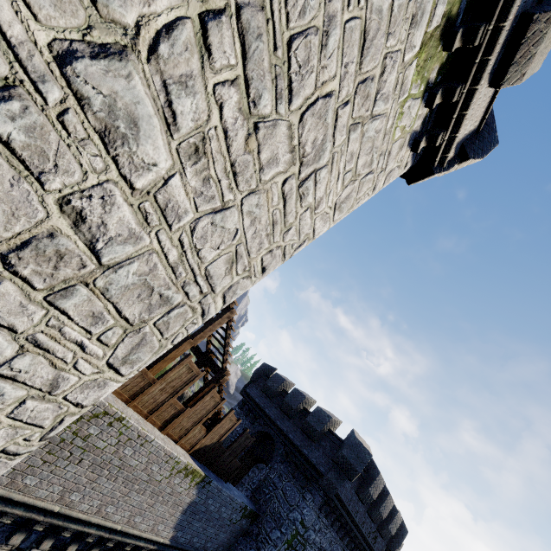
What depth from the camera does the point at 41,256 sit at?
2.61m

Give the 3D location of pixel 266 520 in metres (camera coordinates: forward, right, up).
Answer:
(15.16, -0.47, -13.36)

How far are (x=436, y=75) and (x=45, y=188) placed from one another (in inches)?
283

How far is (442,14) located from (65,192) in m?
6.47

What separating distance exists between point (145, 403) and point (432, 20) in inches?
443

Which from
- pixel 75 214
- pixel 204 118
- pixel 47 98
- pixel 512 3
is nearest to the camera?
pixel 47 98

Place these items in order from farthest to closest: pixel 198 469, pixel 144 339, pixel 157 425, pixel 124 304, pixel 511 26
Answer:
pixel 198 469, pixel 157 425, pixel 511 26, pixel 144 339, pixel 124 304

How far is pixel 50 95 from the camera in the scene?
6.74 feet

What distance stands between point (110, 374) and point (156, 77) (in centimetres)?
385

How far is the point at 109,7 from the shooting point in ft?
6.60

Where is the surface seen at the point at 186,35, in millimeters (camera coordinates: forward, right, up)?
(2420, -780, 2108)

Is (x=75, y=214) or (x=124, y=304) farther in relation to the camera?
(x=124, y=304)

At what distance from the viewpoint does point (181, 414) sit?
31.3ft

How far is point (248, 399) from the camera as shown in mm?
22341

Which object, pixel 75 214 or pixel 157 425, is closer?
pixel 75 214

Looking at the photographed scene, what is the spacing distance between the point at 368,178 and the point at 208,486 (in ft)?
41.6

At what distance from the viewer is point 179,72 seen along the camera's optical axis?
254 centimetres

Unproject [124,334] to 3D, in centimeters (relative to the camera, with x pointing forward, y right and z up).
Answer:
(383, -209, -81)

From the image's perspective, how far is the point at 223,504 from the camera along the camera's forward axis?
1248cm

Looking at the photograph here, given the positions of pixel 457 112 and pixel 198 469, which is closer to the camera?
pixel 457 112

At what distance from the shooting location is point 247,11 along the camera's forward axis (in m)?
2.65

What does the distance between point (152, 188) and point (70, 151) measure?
77 cm

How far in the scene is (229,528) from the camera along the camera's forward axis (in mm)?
13691
